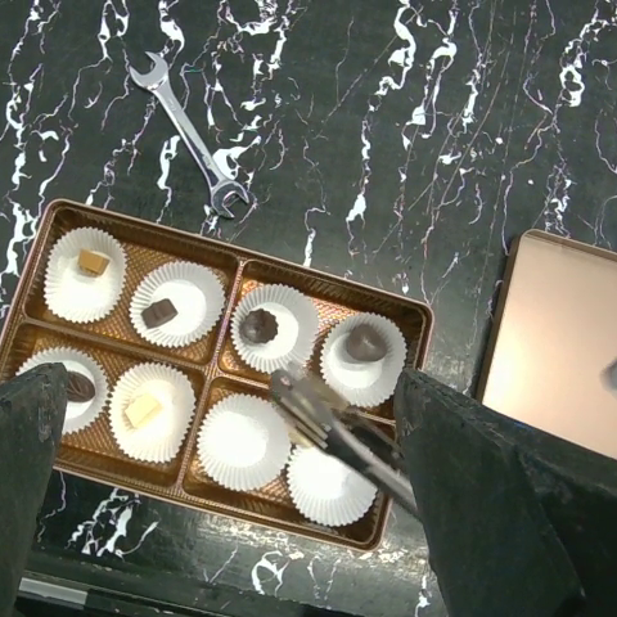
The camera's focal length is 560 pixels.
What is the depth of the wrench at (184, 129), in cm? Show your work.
Real size ≈ 14.0 cm
Edges: (148, 72), (229, 198)
Size in the image = √((229 - 148)² + (198 - 72)²) = 150 px
Distance = focal length × real size / size in the image = 560 × 14.0 / 150 = 52.3 cm
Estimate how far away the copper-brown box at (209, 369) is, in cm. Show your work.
Real size ≈ 20.1 cm
Edges: (171, 502), (244, 250)
Size in the image = √((244 - 171)² + (502 - 250)²) = 262 px
Distance = focal length × real size / size in the image = 560 × 20.1 / 262 = 43.0 cm
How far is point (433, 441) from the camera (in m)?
0.12
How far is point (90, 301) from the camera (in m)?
0.46
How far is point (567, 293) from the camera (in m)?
0.51
